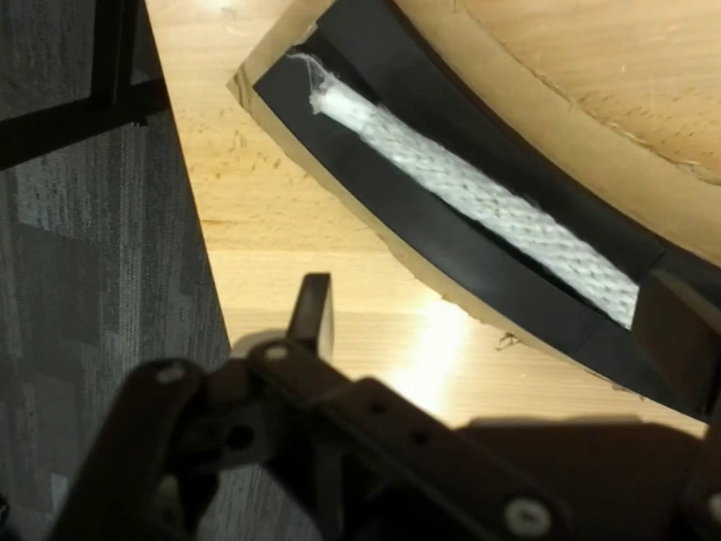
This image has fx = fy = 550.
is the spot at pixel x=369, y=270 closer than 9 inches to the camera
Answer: no
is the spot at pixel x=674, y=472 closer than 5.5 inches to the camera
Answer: yes
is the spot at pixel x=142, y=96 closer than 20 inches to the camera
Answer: no
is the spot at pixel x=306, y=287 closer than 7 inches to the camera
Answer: yes
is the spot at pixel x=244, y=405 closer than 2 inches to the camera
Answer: no
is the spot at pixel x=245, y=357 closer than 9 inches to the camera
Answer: yes
